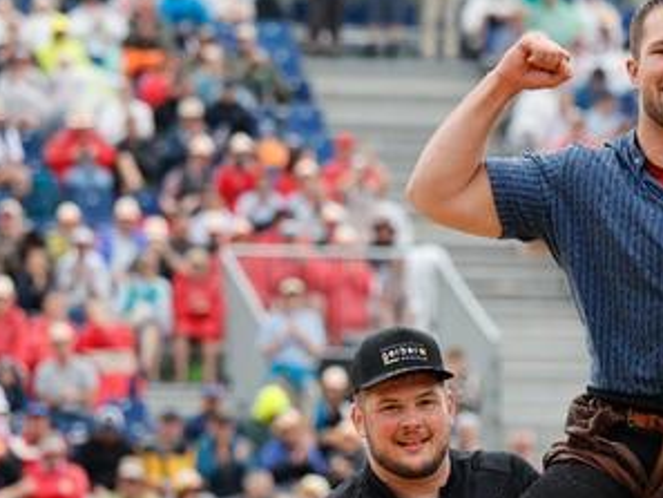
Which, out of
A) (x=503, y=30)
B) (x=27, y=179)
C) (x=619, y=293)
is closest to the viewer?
(x=619, y=293)

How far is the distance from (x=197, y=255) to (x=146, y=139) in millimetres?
2398

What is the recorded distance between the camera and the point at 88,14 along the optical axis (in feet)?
78.9

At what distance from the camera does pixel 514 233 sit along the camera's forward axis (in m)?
6.42

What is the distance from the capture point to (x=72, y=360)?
19.1 meters

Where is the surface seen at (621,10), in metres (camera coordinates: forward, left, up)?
(27.67, -2.43, 2.00)

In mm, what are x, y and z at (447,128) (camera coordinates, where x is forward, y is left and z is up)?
(6312, -222, 230)

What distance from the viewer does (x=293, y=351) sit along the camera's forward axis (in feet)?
63.8

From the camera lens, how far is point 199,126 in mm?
22614

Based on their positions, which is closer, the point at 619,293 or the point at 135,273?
the point at 619,293

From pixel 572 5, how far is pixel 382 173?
4.46 metres

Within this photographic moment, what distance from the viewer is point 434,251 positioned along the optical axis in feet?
68.6

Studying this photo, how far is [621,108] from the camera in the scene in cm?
2453

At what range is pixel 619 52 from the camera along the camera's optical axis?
1010 inches

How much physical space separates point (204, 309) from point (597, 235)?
14.0 metres

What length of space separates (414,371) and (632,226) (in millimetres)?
555

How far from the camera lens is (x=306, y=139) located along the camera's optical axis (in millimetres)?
23713

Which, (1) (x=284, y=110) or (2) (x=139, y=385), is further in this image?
(1) (x=284, y=110)

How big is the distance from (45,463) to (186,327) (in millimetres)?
2772

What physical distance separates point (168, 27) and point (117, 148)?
2649 mm

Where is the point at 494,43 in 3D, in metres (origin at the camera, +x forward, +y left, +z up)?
(26.09, -1.29, 1.62)

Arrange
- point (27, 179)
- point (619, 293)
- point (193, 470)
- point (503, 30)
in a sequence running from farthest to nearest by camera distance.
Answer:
point (503, 30), point (27, 179), point (193, 470), point (619, 293)
